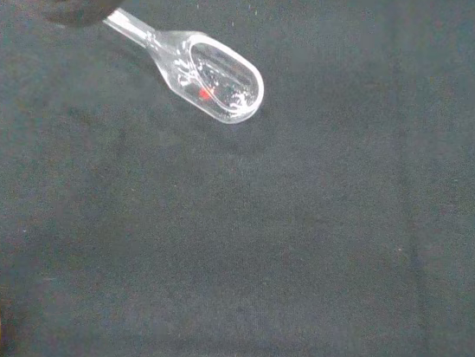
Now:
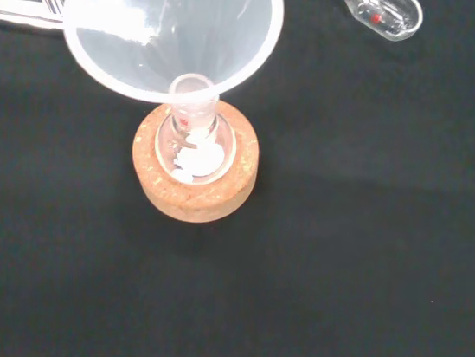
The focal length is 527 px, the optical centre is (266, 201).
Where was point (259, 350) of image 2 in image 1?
out of view
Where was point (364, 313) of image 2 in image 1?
out of view
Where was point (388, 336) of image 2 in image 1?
out of view
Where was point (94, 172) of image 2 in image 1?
out of view
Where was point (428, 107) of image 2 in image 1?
[276, 216]
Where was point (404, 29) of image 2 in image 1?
[244, 107]
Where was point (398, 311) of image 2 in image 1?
out of view
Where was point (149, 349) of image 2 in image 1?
out of view
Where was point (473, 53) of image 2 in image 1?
[340, 134]
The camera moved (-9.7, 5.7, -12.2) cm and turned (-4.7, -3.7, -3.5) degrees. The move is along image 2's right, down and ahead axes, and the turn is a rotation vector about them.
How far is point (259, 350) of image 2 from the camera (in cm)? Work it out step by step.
Same point in image 1: out of view, so can't triangulate
Depth by eye ≈ 31.9 cm
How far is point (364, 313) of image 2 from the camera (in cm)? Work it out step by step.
Same point in image 1: out of view, so can't triangulate
Depth by eye ≈ 33.3 cm
